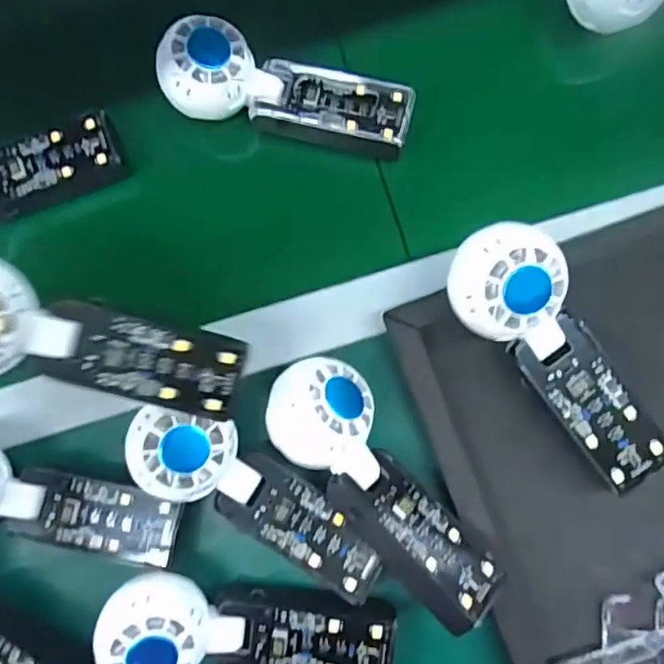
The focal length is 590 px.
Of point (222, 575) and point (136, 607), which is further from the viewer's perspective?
point (222, 575)

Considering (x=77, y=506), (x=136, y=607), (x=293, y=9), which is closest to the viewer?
(x=136, y=607)

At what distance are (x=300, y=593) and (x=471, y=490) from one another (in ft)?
0.391

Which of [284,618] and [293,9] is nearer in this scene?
[284,618]

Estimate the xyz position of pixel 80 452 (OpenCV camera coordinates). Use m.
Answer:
(-0.173, 0.083, 0.406)

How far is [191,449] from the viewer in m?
0.332

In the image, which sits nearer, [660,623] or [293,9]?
[660,623]

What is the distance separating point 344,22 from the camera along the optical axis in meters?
0.593

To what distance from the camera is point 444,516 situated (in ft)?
1.134

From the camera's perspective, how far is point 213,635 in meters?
0.343

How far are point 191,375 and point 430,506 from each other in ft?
0.522

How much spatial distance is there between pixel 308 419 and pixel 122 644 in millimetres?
157

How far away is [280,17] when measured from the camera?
586 millimetres

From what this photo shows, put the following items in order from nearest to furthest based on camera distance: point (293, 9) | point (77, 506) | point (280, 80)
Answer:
point (77, 506) → point (280, 80) → point (293, 9)

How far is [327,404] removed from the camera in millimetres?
330

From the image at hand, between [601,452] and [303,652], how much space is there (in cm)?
21.0

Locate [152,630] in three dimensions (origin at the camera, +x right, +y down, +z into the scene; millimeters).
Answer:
(-98, 163, 323)

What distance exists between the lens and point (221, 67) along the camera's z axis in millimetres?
371

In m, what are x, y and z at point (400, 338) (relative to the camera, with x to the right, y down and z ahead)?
(0.042, 0.004, 0.364)

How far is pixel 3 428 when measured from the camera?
39.1 centimetres

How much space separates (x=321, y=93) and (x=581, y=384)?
0.823ft

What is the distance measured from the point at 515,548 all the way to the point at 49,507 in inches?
11.35

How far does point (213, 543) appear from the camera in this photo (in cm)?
38.7
